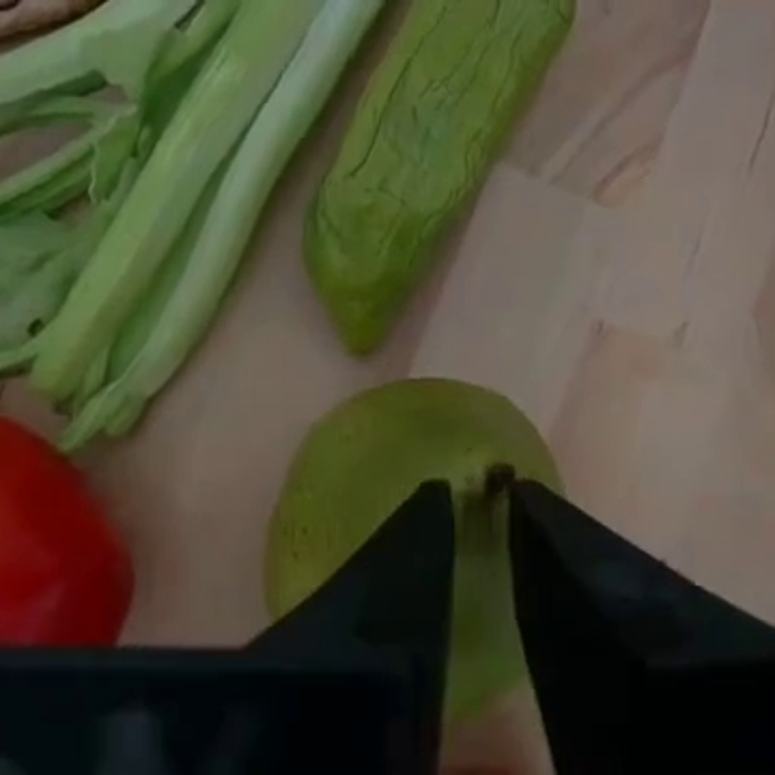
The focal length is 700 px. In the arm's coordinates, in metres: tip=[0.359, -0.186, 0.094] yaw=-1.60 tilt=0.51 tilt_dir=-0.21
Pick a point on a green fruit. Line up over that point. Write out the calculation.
Green fruit: pixel (423, 429)
Going straight down, the gripper lands at: (480, 515)
Offset right in the image ≈ -0.008 m
Offset up in the image ≈ 0.017 m
Image right, in the arm's axes = (cos(yaw), sin(yaw)) = (cos(-1.60), sin(-1.60)) = (-0.029, -1.000)
Image up, in the arm's axes = (-sin(yaw), cos(yaw)) = (1.000, -0.029)
Move = offset right × image right + offset up × image up = -0.008 × (-0.029, -1.000) + 0.017 × (1.000, -0.029) = (0.017, 0.008) m
Goal = tip + move = (0.359, -0.186) + (0.017, 0.008) = (0.376, -0.178) m
Length of the move = √(0.017² + 0.008²) = 0.019 m
Lined up before the move (within 0.02 m)? 0.019 < 0.02, so yes
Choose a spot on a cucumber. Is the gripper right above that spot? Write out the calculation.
Cucumber: pixel (470, 57)
Going straight down, the gripper lands at: (480, 515)
Offset right in the image ≈ 0.007 m
Offset up in the image ≈ 0.117 m
Image right, in the arm's axes = (cos(yaw), sin(yaw)) = (cos(-1.60), sin(-1.60)) = (-0.029, -1.000)
Image up, in the arm's axes = (-sin(yaw), cos(yaw)) = (1.000, -0.029)
Move = offset right × image right + offset up × image up = 0.007 × (-0.029, -1.000) + 0.117 × (1.000, -0.029) = (0.117, -0.010) m
Goal = tip + move = (0.359, -0.186) + (0.117, -0.010) = (0.476, -0.196) m
Length of the move = √(0.117² + (-0.010)²) = 0.117 m
Lined up (within 0.02 m)? 0.117 ≥ 0.02, so no
